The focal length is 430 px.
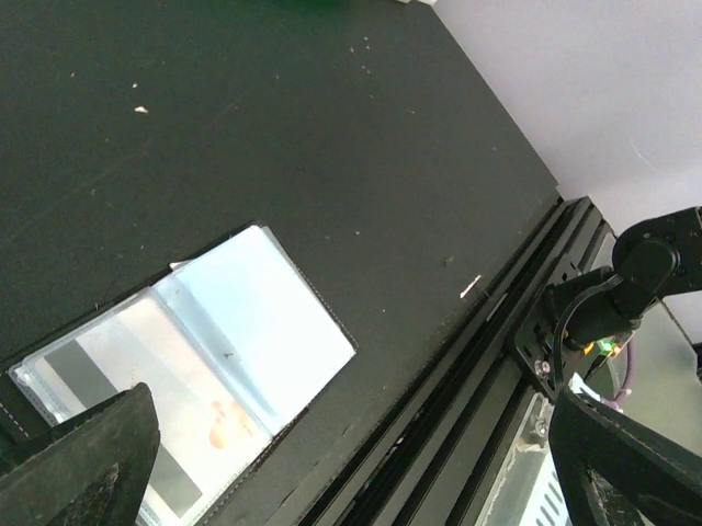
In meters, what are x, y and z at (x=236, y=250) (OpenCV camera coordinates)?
(-0.064, -0.009, 0.237)

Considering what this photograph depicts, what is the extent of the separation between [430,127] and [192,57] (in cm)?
24.8

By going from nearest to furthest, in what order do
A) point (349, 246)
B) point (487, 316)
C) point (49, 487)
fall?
point (49, 487) < point (349, 246) < point (487, 316)

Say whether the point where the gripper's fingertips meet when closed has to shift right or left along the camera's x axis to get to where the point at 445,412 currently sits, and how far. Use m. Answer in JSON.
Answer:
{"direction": "right", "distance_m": 0.063}

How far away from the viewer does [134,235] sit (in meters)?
0.218

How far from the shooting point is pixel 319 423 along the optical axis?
0.770 ft

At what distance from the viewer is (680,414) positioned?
510 millimetres

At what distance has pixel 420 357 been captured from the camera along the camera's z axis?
1.000 feet

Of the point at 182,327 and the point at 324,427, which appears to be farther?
the point at 324,427

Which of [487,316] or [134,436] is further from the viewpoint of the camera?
[487,316]

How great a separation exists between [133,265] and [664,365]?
62.0cm

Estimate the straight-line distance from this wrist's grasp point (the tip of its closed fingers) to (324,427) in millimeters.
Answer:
151

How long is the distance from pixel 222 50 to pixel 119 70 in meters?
0.085

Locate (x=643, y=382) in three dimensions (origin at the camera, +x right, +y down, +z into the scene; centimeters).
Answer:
(33.3, 13.3, 48.7)

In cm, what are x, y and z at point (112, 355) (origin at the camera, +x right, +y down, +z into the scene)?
(-10.2, 3.8, 18.3)

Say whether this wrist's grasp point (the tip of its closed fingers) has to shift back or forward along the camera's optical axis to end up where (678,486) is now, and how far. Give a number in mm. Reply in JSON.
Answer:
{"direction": "back", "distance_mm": 36}

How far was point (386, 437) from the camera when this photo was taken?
0.270 metres

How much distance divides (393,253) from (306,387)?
0.451ft

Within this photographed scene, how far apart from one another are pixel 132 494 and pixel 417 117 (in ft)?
1.391

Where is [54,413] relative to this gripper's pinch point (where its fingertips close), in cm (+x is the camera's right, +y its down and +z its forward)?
(-11.4, 2.3, 6.7)

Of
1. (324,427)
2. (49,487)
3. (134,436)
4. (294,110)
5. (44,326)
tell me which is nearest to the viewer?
(49,487)

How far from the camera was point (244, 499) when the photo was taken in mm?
195

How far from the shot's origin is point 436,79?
50.9cm

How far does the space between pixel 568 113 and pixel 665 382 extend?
38.5cm

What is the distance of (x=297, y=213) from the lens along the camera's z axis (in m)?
0.290

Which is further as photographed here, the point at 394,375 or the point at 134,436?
the point at 394,375

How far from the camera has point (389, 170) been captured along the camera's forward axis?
374 millimetres
